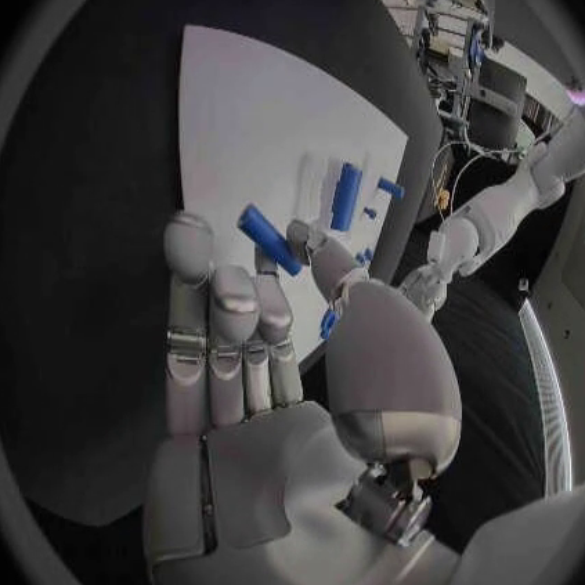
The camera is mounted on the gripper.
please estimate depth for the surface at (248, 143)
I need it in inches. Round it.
5 inches
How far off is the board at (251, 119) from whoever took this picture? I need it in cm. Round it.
11 centimeters
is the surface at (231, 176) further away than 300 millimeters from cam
No
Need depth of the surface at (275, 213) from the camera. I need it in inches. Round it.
7 inches
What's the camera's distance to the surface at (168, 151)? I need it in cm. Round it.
9 centimeters
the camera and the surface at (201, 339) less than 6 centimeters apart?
No
